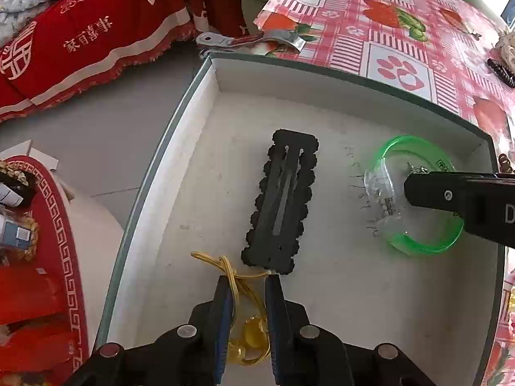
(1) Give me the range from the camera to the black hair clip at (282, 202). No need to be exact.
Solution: roughly 14 centimeters
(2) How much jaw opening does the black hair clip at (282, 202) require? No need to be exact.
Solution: roughly 3 centimeters
